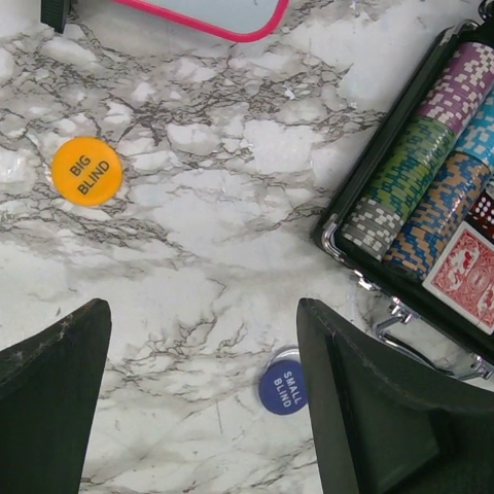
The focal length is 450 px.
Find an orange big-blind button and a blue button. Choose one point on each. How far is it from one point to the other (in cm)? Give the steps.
Orange big-blind button: at (85, 170), depth ≈ 31.6 cm
Blue button: at (282, 381), depth ≈ 37.1 cm
Gap across the image ≈ 22.1 cm
Depth gap = 37.1 - 31.6 = 5.5 cm
Straight-line distance = √(gap across the image² + depth gap²) = √(22.1² + 5.5²) = 22.8 cm
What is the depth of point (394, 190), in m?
0.328
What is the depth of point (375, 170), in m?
0.344
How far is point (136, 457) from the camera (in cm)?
36.3
